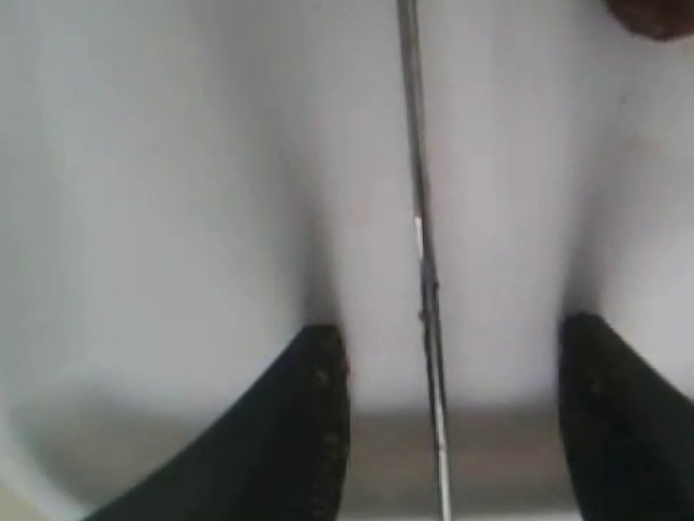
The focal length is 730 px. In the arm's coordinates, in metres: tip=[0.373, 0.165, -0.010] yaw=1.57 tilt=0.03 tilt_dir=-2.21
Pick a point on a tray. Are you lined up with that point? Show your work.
Tray: pixel (149, 69)
Spot straight below the gripper: (450, 352)
Offset right in the image ≈ -0.047 m
Offset up in the image ≈ 0.048 m
Image right, in the arm's axes = (cos(yaw), sin(yaw)) = (cos(1.57), sin(1.57)) = (0.001, 1.000)
Image up, in the arm's axes = (-sin(yaw), cos(yaw)) = (-1.000, 0.001)
Move = offset right * image right + offset up * image up = -0.047 * (0.001, 1.000) + 0.048 * (-1.000, 0.001) = (-0.048, -0.047) m
New position = tip + move = (0.373, 0.165) + (-0.048, -0.047) = (0.325, 0.118) m
Length of the move = sqrt((-0.048)^2 + (-0.047)^2) = 0.067 m
Lined up (within 0.02 m)? 0.067 >= 0.02, so no
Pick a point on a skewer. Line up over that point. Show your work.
Skewer: pixel (420, 204)
Spot straight below the gripper: (450, 352)
Offset right in the image ≈ -0.005 m
Offset up in the image ≈ 0.028 m
Image right, in the arm's axes = (cos(yaw), sin(yaw)) = (cos(1.57), sin(1.57)) = (0.001, 1.000)
Image up, in the arm's axes = (-sin(yaw), cos(yaw)) = (-1.000, 0.001)
Move = offset right * image right + offset up * image up = -0.005 * (0.001, 1.000) + 0.028 * (-1.000, 0.001) = (-0.028, -0.005) m
New position = tip + move = (0.373, 0.165) + (-0.028, -0.005) = (0.345, 0.160) m
Length of the move = sqrt((-0.028)^2 + (-0.005)^2) = 0.028 m
Lined up to begin with (within 0.02 m)? 0.028 >= 0.02, so no
